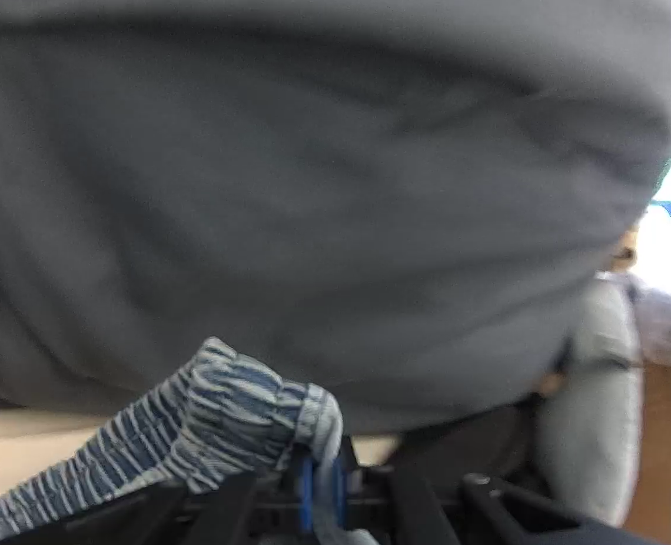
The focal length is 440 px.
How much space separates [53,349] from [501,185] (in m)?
0.202

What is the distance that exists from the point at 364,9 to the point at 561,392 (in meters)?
0.298

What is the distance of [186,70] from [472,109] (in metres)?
0.105

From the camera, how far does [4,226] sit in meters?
0.117

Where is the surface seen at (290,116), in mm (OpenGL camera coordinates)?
(-14, 52, -137)

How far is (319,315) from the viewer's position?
0.197 metres

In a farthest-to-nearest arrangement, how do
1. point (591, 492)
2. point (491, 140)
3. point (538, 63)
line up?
point (591, 492)
point (491, 140)
point (538, 63)

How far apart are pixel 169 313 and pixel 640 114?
0.807ft

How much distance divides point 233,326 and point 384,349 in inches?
3.07

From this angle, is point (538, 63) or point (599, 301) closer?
point (538, 63)

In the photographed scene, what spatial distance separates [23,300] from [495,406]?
0.928 feet

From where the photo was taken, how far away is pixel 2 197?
4.42 inches

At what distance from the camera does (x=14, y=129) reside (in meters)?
0.104

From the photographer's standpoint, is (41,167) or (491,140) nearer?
(41,167)

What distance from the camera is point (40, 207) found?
121 mm

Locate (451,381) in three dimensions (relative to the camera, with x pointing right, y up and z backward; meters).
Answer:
(0.069, -0.063, -0.247)

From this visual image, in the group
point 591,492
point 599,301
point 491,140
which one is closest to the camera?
point 491,140

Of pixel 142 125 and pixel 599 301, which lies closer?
pixel 142 125

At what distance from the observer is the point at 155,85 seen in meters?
0.116

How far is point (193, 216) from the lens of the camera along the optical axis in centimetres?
14.5

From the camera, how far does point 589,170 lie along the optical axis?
0.649ft

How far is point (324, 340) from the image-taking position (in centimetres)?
20.8

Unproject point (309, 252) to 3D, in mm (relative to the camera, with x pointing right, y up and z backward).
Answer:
(-10, 8, -170)
